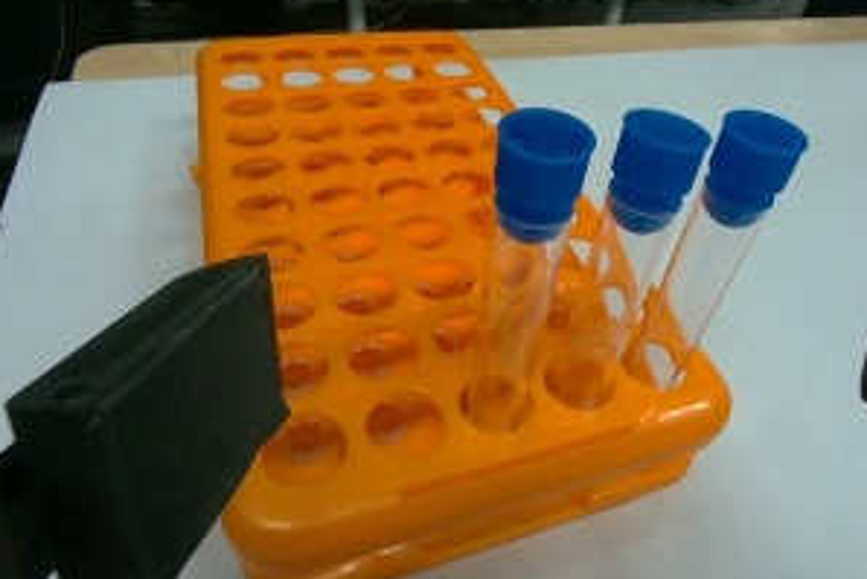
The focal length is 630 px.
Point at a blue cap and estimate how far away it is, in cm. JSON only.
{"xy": [763, 141], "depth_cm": 11.8}
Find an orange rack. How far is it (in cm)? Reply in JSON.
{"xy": [347, 120], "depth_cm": 24.6}
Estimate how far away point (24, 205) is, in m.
0.261
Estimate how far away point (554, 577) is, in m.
0.171
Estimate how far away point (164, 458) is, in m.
0.065
